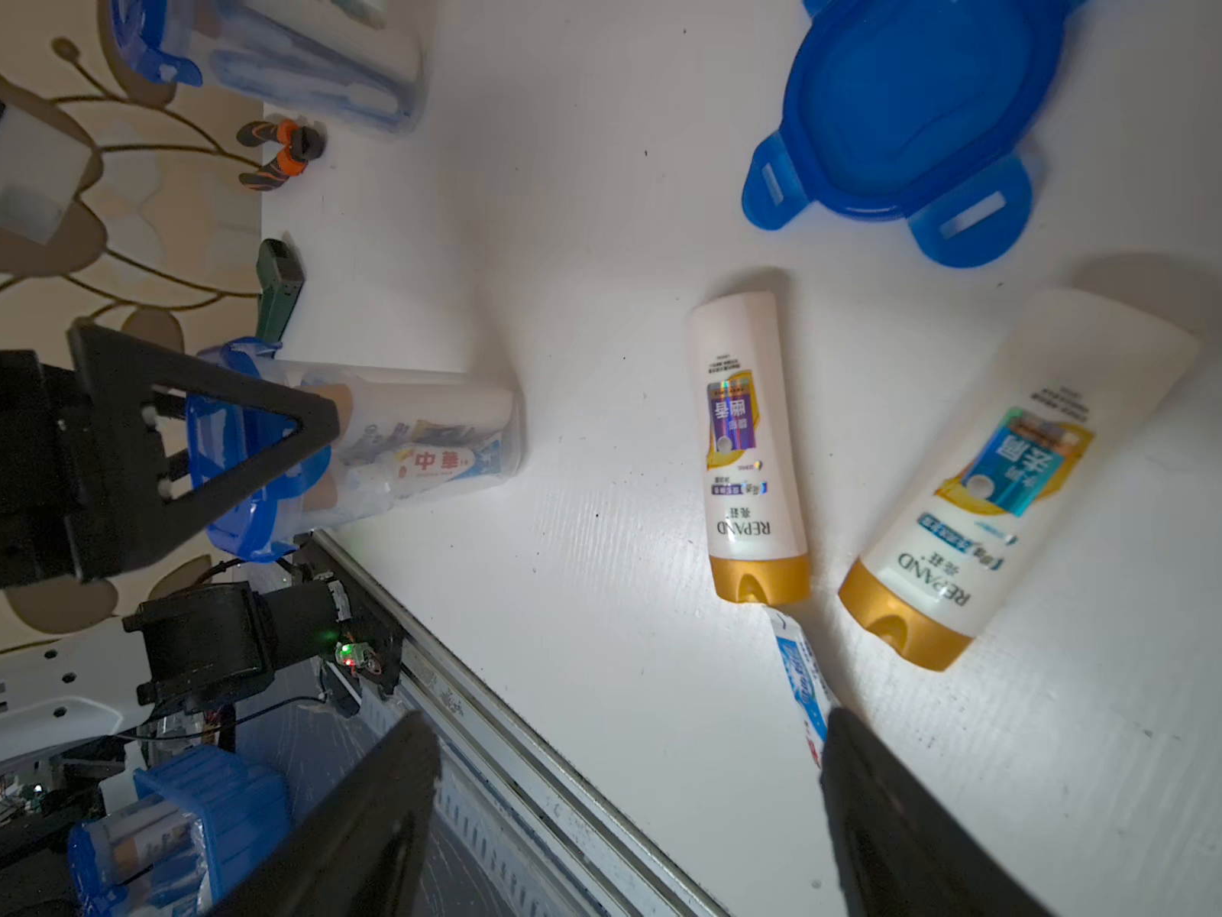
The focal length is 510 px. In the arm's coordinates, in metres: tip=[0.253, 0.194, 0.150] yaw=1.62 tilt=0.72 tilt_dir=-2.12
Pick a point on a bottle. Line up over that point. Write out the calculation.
Bottle: at (1088, 364)
Where the gripper would land: (829, 557)
Gap right in the picture ≈ 0.072 m
Gap up in the picture ≈ 0.069 m
Picture right, in the arm's axes = (cos(yaw), sin(yaw)) = (cos(1.62), sin(1.62)) = (-0.049, 0.999)
Picture up, in the arm's axes = (-sin(yaw), cos(yaw)) = (-0.999, -0.049)
Move = gap right * picture right + gap up * picture up = 0.072 * (-0.049, 0.999) + 0.069 * (-0.999, -0.049) = (-0.072, 0.069) m
New position = tip + move = (0.253, 0.194) + (-0.072, 0.069) = (0.181, 0.263) m
Distance to move = sqrt((-0.072)^2 + 0.069^2) = 0.100 m
Lined up before the move (within 0.02 m)? 0.100 >= 0.02, so no
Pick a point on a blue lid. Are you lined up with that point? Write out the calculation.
Blue lid: at (920, 81)
Where the gripper would land: (829, 557)
Gap right in the picture ≈ 0.027 m
Gap up in the picture ≈ 0.159 m
Picture right, in the arm's axes = (cos(yaw), sin(yaw)) = (cos(1.62), sin(1.62)) = (-0.049, 0.999)
Picture up, in the arm's axes = (-sin(yaw), cos(yaw)) = (-0.999, -0.049)
Move = gap right * picture right + gap up * picture up = 0.027 * (-0.049, 0.999) + 0.159 * (-0.999, -0.049) = (-0.160, 0.019) m
New position = tip + move = (0.253, 0.194) + (-0.160, 0.019) = (0.093, 0.213) m
Distance to move = sqrt((-0.160)^2 + 0.019^2) = 0.161 m
Lined up (within 0.02 m)? 0.161 >= 0.02, so no
